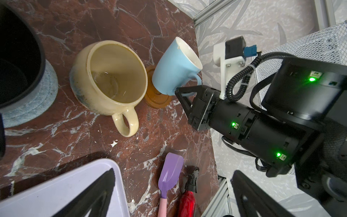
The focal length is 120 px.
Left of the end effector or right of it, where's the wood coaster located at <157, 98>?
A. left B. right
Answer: A
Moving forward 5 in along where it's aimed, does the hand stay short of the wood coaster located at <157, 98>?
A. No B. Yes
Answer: B
